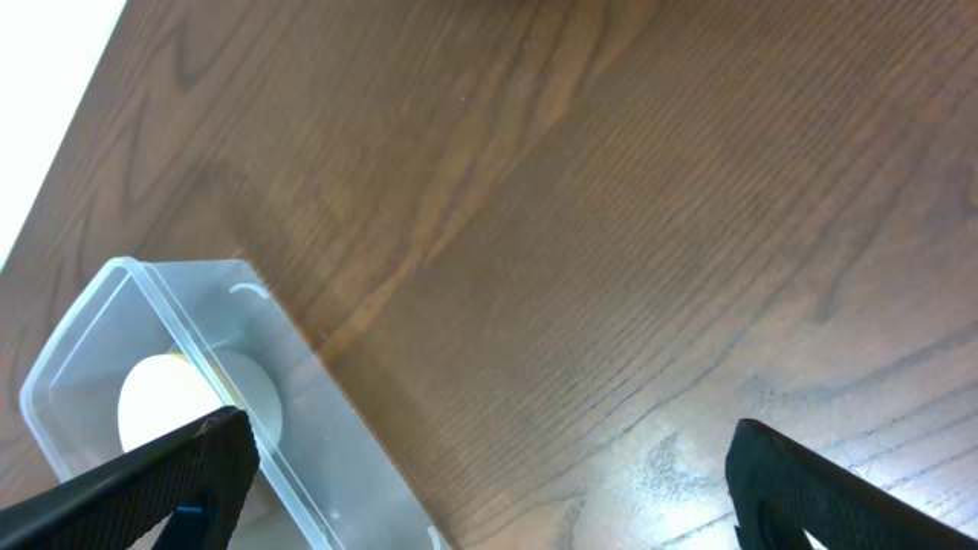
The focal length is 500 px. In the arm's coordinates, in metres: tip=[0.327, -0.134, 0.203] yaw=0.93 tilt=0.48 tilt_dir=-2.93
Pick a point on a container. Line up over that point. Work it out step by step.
Container: pixel (347, 480)
Where the gripper would land: (617, 292)
Offset right in the picture: about -0.199 m
Offset up in the picture: about -0.162 m
Picture right, in the arm's axes = (cos(yaw), sin(yaw)) = (cos(0.93), sin(0.93)) = (0.598, 0.802)
Picture up, in the arm's axes = (-sin(yaw), cos(yaw)) = (-0.802, 0.598)
Move = offset right * picture right + offset up * picture up = -0.199 * (0.598, 0.802) + (-0.162) * (-0.802, 0.598) = (0.011, -0.256) m
Goal = tip + move = (0.327, -0.134) + (0.011, -0.256) = (0.338, -0.390) m
Distance to move = sqrt(0.011^2 + (-0.256)^2) = 0.256 m
Already lined up (within 0.02 m)? 0.256 >= 0.02, so no
